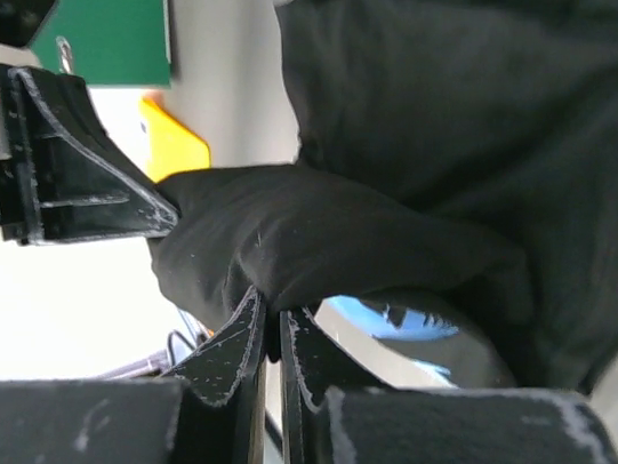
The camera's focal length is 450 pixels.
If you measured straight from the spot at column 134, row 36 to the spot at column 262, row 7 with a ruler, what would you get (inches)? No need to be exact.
9 inches
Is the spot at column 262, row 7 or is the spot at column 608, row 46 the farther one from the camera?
The spot at column 262, row 7
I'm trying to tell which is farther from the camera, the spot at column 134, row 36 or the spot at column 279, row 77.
The spot at column 134, row 36
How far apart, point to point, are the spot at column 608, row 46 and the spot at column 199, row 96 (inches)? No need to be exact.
18 inches
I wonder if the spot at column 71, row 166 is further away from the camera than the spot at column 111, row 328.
No
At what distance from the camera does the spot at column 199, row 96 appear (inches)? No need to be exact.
21 inches
